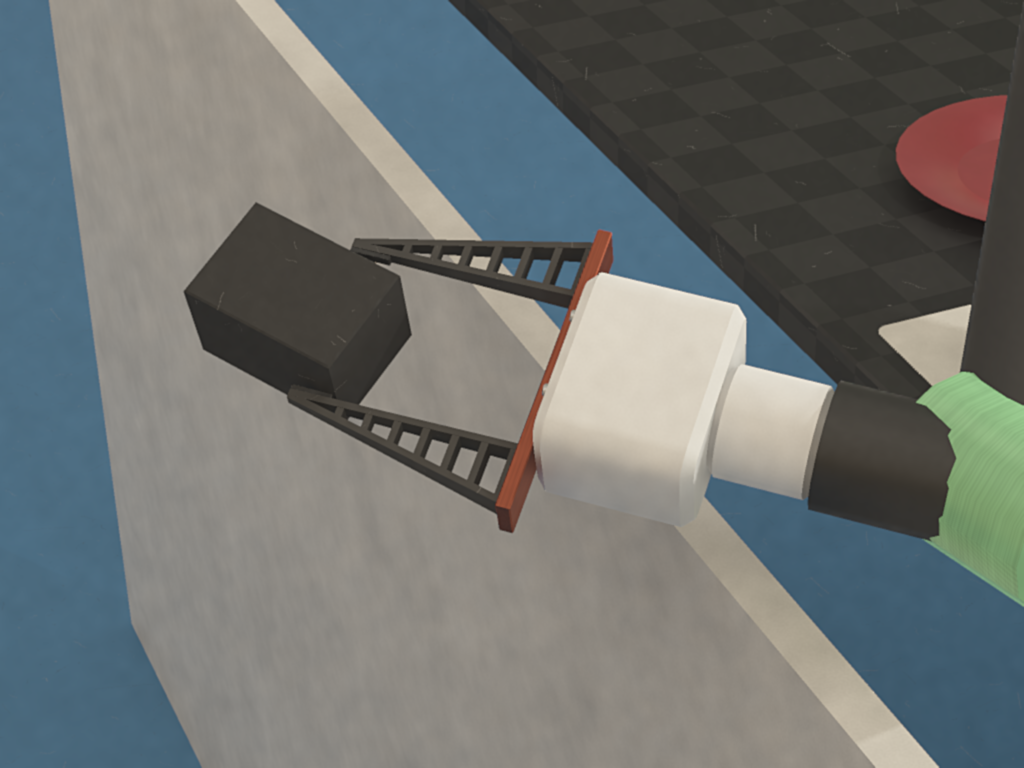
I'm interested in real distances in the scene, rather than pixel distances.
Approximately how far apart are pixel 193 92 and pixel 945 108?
0.541 m

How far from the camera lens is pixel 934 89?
5.962ft

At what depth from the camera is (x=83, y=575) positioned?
236.6 cm

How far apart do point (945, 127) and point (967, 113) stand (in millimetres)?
27

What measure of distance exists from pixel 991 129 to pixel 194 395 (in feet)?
1.971

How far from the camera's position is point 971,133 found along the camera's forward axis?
1.740 metres

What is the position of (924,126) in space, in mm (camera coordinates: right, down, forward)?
(289, -181, 1737)

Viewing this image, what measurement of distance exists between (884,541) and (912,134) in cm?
73.8

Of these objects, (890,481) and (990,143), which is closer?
(890,481)

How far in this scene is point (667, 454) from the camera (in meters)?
0.906

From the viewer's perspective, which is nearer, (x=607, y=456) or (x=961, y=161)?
(x=607, y=456)

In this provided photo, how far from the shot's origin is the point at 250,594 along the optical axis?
1779 mm

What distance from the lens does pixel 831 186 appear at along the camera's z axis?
1696mm

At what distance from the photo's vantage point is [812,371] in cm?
264.1

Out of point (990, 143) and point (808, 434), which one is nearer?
point (808, 434)

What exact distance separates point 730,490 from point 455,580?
1194 millimetres

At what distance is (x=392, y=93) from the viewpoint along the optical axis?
322.5cm

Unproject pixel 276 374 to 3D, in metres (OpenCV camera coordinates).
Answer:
(-0.093, -0.004, 0.974)

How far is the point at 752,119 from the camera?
5.849 feet

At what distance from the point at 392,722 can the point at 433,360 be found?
32.8 cm

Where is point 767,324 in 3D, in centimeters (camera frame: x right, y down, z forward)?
(28.1, -6.5, 272.4)
